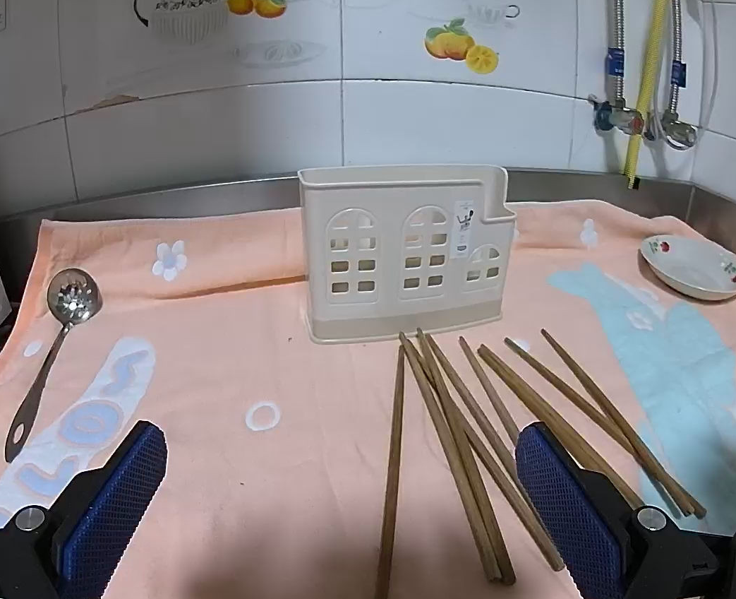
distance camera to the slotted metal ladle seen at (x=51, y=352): 0.349 m
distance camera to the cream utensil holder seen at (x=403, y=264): 0.362 m
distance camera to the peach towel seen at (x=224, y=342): 0.381 m
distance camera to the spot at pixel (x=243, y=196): 0.459 m
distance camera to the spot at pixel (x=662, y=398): 0.309 m
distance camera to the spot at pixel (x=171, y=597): 0.168 m
